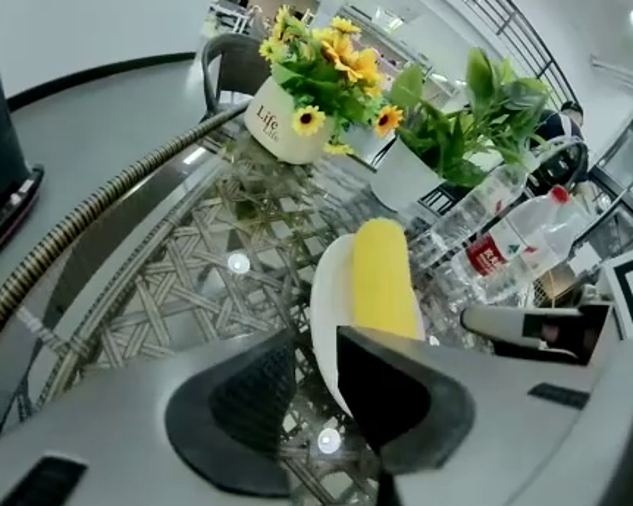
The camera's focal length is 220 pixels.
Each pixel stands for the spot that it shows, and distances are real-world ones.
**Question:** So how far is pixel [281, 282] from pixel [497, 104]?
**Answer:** 14.8 in.

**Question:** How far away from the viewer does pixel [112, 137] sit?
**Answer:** 32.7 in.

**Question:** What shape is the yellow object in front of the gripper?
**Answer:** Long, with a rounded end

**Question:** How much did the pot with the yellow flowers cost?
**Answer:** The photo doesn't show what the flower pot cost, so I can't tell.

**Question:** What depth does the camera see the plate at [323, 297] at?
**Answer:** 6.7 in.

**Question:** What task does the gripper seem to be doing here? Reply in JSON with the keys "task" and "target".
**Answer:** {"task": "picking up or placing an object", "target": "yellow object on the white plate"}

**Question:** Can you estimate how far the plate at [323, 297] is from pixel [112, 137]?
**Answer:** 56.3 in.

